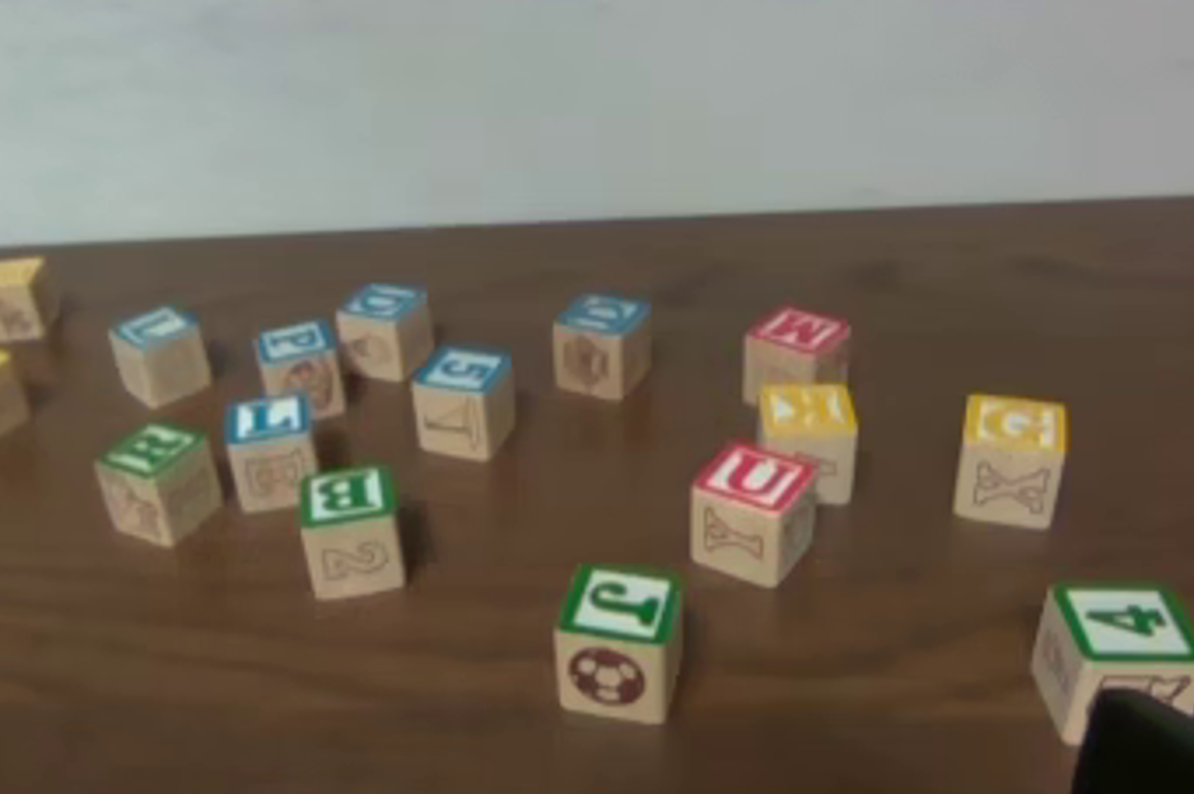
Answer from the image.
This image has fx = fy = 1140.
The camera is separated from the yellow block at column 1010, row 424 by 369 mm.
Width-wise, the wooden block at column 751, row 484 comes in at 39 mm.
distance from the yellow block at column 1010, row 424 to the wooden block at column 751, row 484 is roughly 91 mm
